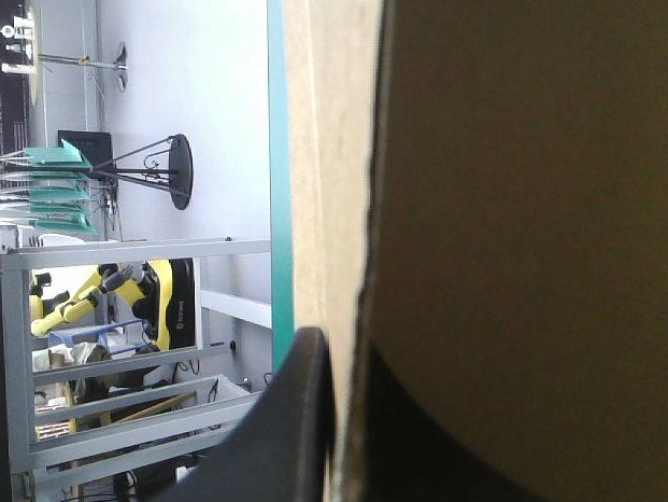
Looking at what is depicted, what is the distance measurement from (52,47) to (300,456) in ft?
19.213

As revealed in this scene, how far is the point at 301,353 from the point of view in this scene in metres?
0.102

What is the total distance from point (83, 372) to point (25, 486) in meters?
1.432

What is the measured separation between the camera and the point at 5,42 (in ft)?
14.792

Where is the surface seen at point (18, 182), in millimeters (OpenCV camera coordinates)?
(-2534, -553, 4276)

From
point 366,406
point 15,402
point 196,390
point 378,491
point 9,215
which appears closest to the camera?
point 378,491

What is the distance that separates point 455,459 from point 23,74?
558.7cm

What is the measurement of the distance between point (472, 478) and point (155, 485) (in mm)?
2622

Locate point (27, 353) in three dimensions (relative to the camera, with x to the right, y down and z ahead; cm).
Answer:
(-101.7, 34.0, 179.1)

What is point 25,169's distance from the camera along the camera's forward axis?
14.157ft

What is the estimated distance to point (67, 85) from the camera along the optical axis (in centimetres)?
503.8

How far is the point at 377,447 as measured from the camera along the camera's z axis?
73 millimetres

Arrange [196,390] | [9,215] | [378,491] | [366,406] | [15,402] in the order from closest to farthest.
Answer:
1. [378,491]
2. [366,406]
3. [15,402]
4. [196,390]
5. [9,215]

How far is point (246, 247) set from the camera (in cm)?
274.7

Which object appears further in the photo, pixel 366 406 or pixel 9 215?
pixel 9 215

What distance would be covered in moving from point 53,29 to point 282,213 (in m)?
5.466

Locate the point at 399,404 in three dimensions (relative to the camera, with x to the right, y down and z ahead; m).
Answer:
(0.010, 0.024, 0.085)

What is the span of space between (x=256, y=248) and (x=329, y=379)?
8.784 ft

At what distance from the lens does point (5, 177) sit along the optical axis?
4.218 meters

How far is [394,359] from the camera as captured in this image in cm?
10.8

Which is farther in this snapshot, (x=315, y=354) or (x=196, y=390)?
(x=196, y=390)

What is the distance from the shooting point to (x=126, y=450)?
218.7cm

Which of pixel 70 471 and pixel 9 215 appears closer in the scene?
pixel 70 471
